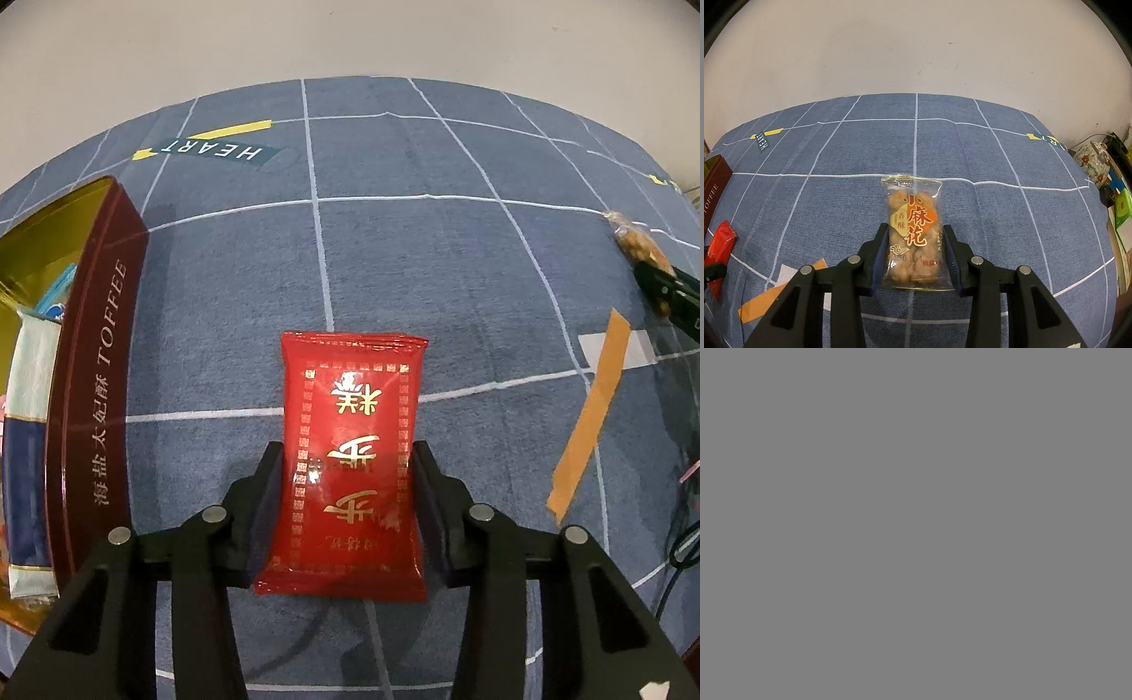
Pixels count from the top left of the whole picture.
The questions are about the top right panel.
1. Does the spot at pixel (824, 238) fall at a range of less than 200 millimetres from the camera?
yes
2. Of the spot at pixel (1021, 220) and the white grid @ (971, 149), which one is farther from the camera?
white grid @ (971, 149)
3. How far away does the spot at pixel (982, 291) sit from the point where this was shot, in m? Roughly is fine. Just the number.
0.05
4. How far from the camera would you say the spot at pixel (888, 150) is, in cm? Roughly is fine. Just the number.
19
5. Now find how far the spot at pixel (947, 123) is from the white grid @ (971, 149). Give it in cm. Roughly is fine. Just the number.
7
